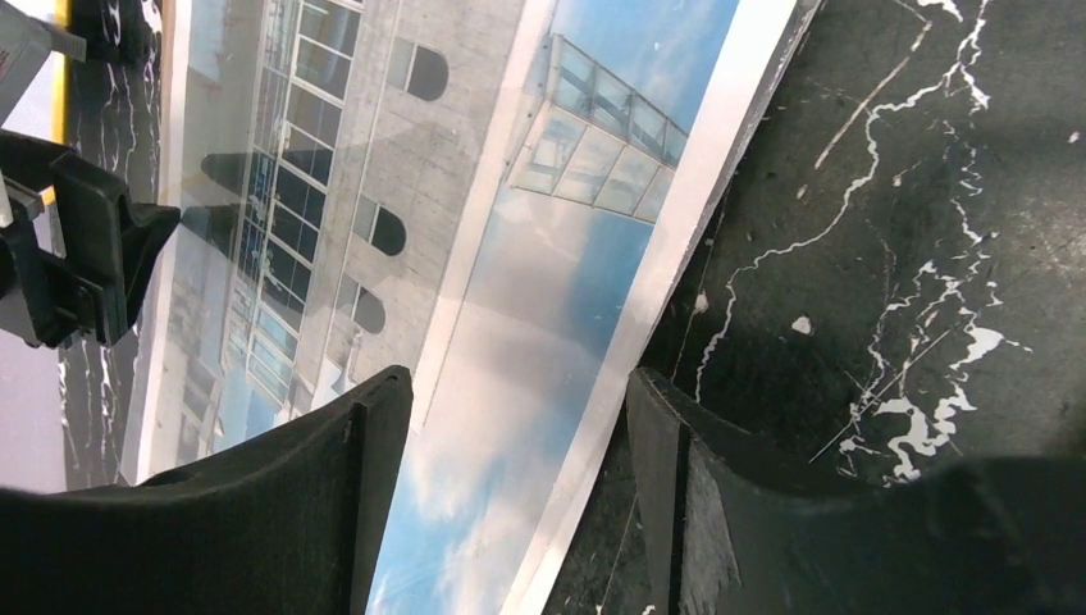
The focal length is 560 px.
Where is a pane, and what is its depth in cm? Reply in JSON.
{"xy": [597, 153], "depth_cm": 16.3}
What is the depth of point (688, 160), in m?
0.149
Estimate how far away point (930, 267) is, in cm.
12.4
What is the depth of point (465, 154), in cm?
19.1
